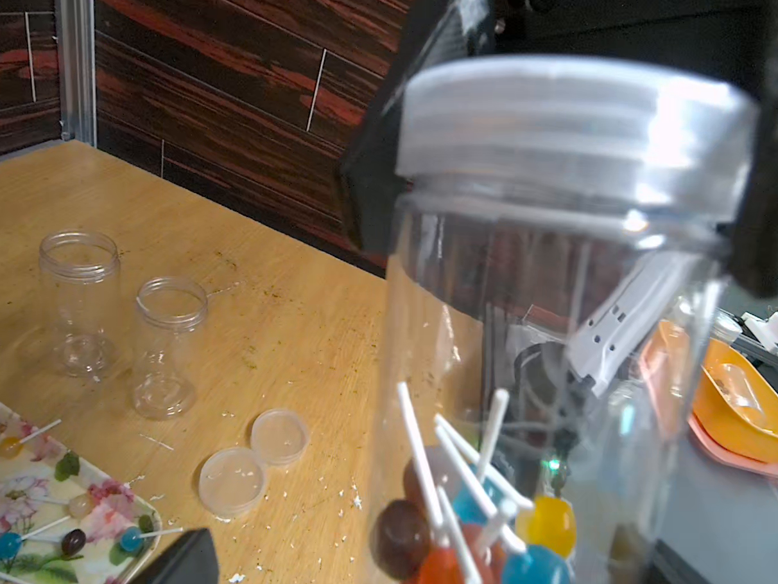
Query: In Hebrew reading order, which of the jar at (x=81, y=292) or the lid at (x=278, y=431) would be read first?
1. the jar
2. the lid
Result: 2. the lid
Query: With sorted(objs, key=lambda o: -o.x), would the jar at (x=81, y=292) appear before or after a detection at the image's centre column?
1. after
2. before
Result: 1. after
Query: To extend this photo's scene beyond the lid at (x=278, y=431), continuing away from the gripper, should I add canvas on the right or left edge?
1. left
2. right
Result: 1. left
